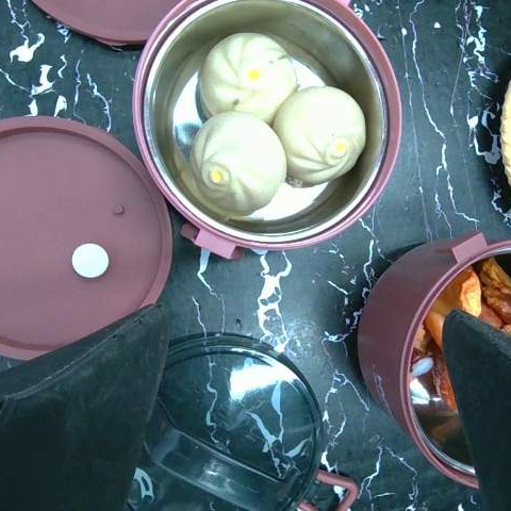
To be in line with the maroon lid seen at (117, 21), the fingertips should slide 11.5 cm left.
Along the camera's viewing axis, the maroon lid seen at (117, 21) is 27.7 cm out.
